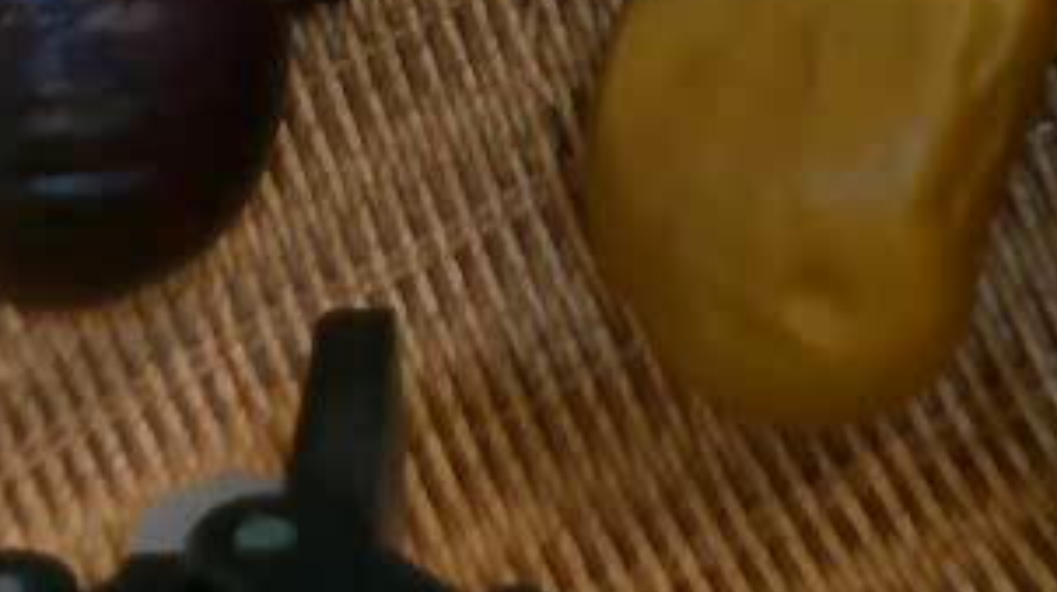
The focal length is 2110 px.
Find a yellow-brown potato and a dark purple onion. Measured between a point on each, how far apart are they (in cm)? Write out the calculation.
Yellow-brown potato: at (827, 92), depth ≈ 27.9 cm
Dark purple onion: at (40, 22), depth ≈ 28.5 cm
Gap in the image plane ≈ 10.5 cm
Depth gap = 28.5 − 27.9 = 0.6 cm
Distance = √(gap in the image plane² + depth gap²) = √(10.5² + 0.6²) = 10.5 cm
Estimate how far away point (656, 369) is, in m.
0.325
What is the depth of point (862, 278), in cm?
27.6
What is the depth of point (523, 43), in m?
0.342
